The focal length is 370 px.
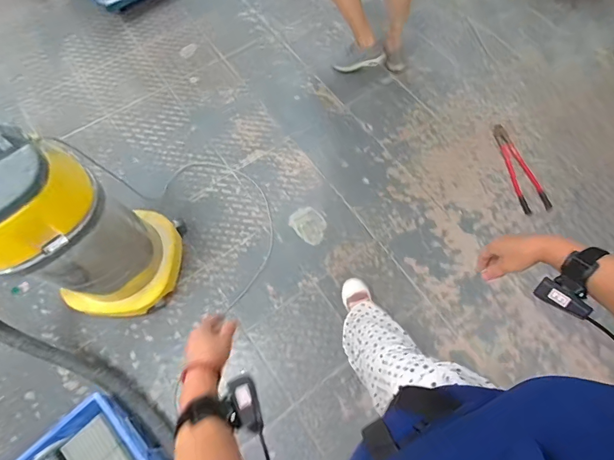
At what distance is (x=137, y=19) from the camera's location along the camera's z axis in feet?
6.654

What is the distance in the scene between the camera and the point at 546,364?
1.259 m

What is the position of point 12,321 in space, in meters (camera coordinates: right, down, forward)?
(-1.038, 0.325, 1.412)

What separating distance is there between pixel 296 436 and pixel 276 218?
80.1 cm

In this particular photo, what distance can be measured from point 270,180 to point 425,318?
0.848 m

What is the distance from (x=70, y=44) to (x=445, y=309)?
2.214m

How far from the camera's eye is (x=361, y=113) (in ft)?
5.855

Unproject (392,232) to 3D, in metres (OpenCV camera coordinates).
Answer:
(0.355, 0.009, 1.497)

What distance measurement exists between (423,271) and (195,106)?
51.21 inches

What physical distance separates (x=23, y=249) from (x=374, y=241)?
1.086 m

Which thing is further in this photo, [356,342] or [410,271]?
[410,271]

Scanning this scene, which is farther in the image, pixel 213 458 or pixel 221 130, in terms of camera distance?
pixel 221 130

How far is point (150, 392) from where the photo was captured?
131.6 centimetres

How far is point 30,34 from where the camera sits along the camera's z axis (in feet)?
6.742

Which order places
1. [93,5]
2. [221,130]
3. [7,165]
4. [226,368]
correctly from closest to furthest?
[7,165] → [226,368] → [221,130] → [93,5]

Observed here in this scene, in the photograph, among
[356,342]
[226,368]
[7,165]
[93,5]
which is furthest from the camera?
[93,5]

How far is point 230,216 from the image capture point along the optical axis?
5.139ft

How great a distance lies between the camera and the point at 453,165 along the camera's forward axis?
1.612 metres

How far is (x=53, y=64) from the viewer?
1.949 m

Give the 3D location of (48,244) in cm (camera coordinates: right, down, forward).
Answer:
(-61.2, 3.5, 94.0)

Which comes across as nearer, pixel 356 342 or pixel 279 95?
pixel 356 342

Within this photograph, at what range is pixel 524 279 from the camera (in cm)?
135.6

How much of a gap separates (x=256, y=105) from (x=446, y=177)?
957mm
